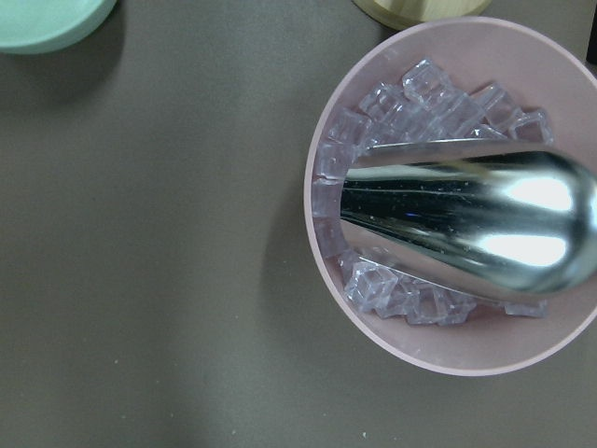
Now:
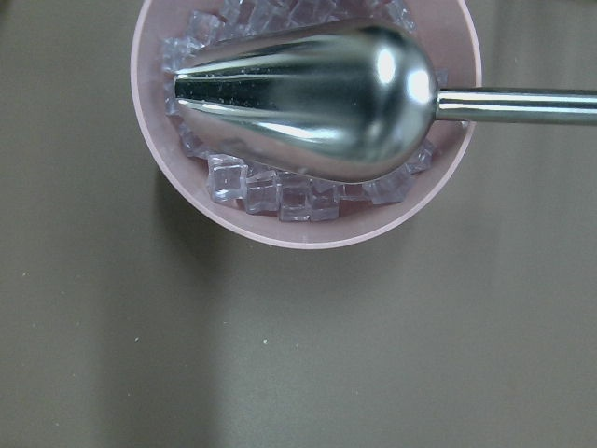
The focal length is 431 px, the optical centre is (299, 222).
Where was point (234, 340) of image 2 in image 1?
[334, 433]
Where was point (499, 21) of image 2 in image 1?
out of view
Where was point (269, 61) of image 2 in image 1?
[447, 183]
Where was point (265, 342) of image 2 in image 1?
[364, 434]
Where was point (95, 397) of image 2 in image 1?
out of view
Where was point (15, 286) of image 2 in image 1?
[106, 374]
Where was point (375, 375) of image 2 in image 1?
out of view
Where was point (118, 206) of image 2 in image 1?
[223, 291]
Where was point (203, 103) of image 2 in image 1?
[372, 219]
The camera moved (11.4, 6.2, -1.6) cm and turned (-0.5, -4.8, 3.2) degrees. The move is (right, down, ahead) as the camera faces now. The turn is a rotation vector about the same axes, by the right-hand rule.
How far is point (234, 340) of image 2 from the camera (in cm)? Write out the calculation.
Match in image 1: (334, 433)
Lens distortion: small
Corrected for the turn = (334, 433) rotated by (0.5, 4.8, -3.2) degrees = (382, 427)
Disparity in x = 382 - 234 = 148 px
Pixels from centre = 382 - 299 = 83 px
Depth = (focal length * move right - pixels from centre * move ahead) / disparity = (431 * 11.4 - 83 * (-1.6)) / 148 = (4913.4 - (-132.8)) / 148 = 5046.2 / 148 = 34.1 cm
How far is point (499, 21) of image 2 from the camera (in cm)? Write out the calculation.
Match in image 1: out of view, so can't triangulate
Depth by eye ≈ 35.6 cm
